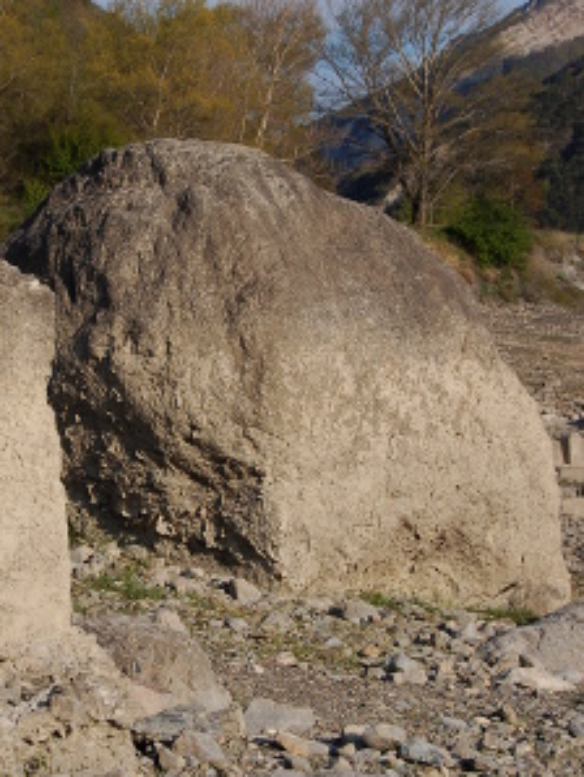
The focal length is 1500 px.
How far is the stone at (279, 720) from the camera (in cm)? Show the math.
Endpoints: (243, 718), (314, 715)
True size ~ 29.4 cm
Size in pixels = sqrt((314 - 243)**2 + (718 - 715)**2) = 71 px
Distance from the camera = focal length * true size / size in pixels = 1500 * 29.4 / 71 = 621.1 cm
